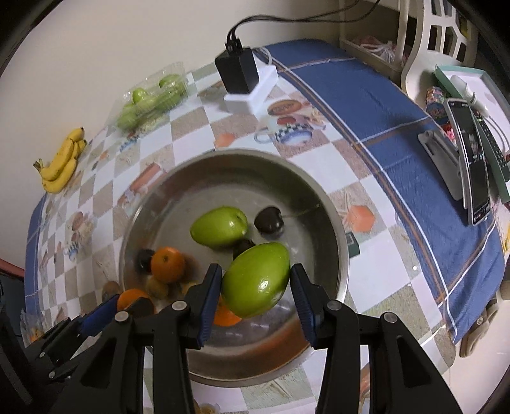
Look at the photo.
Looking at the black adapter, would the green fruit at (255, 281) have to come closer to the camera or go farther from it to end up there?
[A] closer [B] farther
B
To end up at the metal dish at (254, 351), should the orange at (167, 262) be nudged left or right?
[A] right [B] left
A
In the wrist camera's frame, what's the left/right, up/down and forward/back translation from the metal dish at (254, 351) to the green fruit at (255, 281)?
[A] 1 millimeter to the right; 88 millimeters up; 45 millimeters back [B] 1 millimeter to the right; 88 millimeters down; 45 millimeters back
A
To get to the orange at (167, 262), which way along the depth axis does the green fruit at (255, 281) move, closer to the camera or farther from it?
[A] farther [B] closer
A
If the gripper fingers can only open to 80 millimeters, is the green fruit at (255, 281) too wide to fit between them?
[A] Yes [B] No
B
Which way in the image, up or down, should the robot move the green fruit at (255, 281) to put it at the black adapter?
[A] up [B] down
A
